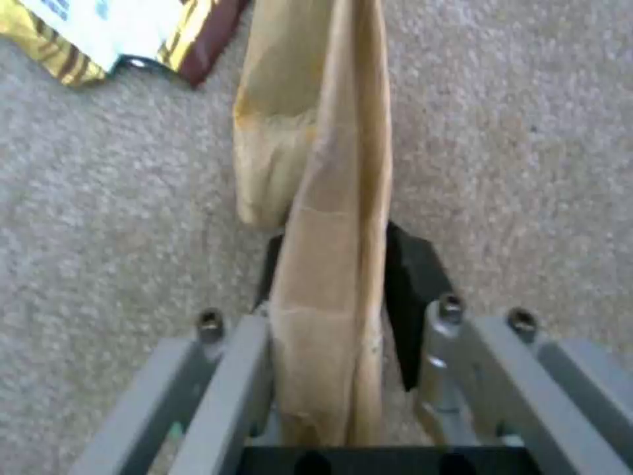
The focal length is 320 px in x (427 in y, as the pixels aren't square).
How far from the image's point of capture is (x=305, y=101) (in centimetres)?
12.4

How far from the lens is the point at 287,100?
0.413 feet

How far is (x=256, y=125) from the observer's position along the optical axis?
0.415 ft

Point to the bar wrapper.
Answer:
[118,36]
